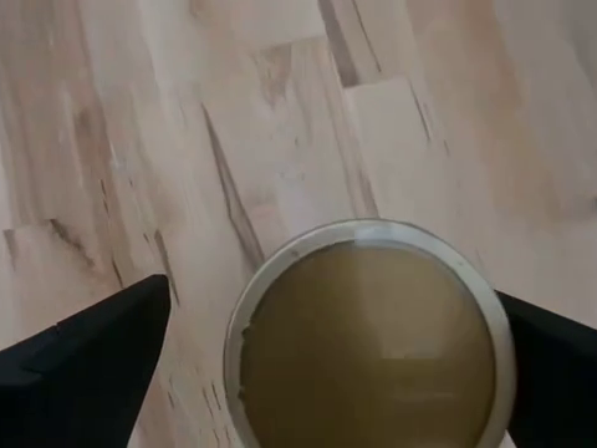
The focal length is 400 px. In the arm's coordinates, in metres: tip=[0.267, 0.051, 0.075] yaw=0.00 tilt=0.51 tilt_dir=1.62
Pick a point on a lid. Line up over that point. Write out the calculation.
Lid: pixel (368, 336)
Where the gripper would land: (314, 295)
Error right in the image ≈ 0.008 m
Error up in the image ≈ -0.007 m
Image right, in the arm's axes = (cos(yaw), sin(yaw)) = (cos(0.00), sin(0.00)) = (1.000, 0.000)
Image up, in the arm's axes = (-sin(yaw), cos(yaw)) = (0.000, 1.000)
Move = error right × image right + error up × image up = 0.008 × (1.000, 0.000) + (-0.007) × (0.000, 1.000) = (0.008, -0.007) m
Goal = tip + move = (0.267, 0.051) + (0.008, -0.007) = (0.275, 0.044) m
Length of the move = √(0.008² + (-0.007)²) = 0.011 m
Lined up to begin with (within 0.02 m)? 0.011 < 0.02, so yes
